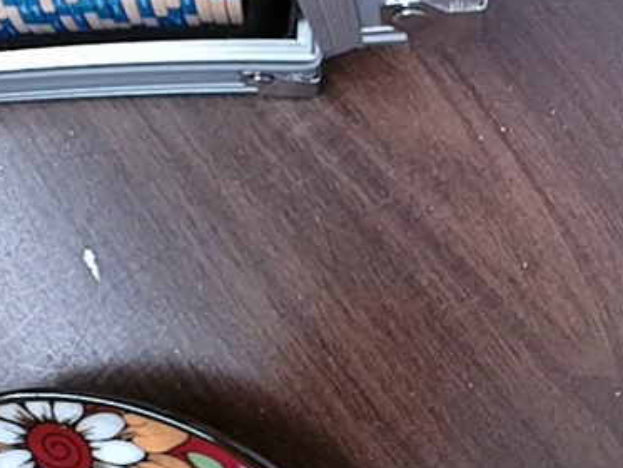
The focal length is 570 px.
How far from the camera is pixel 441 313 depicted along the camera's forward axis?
0.144 metres

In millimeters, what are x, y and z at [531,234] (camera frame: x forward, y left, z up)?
(145, -59, 0)

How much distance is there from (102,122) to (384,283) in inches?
3.46

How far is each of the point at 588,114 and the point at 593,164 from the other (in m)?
0.014

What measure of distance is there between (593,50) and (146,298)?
0.146 m

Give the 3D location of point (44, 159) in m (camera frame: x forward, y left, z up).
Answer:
(0.147, 0.075, 0.021)

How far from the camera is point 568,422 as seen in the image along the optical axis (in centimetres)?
14.1

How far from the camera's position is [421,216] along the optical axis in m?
0.145

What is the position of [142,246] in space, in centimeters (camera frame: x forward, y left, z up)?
(14.5, 4.4, -0.3)

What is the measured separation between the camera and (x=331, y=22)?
9.6cm

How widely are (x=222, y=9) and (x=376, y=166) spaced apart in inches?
2.22

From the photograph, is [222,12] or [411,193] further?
[411,193]

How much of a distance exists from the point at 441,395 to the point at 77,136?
4.77 inches

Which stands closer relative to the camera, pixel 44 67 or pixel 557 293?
pixel 44 67

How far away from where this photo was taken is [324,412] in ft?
0.466

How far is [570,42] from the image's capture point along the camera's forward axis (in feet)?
0.485

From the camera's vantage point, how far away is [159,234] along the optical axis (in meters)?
0.145

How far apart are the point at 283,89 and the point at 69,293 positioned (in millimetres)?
79

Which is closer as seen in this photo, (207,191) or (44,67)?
(44,67)

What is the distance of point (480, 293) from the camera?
5.66 inches

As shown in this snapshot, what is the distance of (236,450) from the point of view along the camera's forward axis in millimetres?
122
